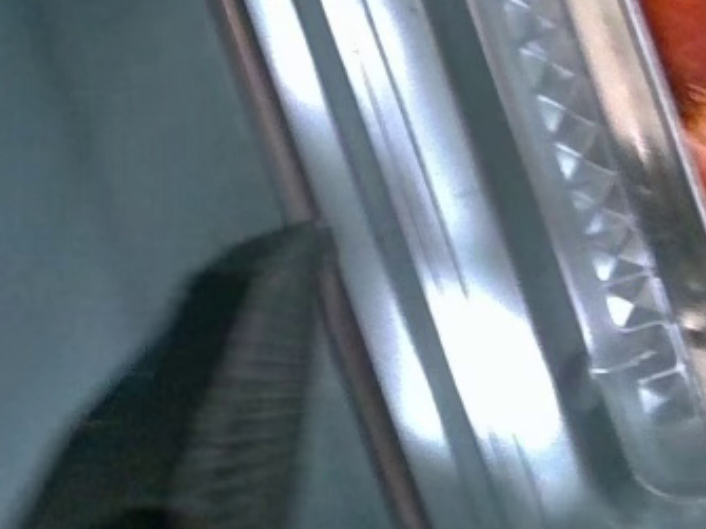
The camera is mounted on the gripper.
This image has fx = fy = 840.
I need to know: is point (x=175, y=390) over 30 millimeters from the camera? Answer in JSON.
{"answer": true}

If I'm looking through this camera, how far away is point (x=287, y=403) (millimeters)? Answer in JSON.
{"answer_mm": 82}

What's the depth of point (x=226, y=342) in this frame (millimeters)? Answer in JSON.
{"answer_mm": 72}

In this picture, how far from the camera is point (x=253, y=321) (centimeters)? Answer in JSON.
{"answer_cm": 7.6}

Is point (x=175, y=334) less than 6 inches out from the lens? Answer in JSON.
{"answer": true}

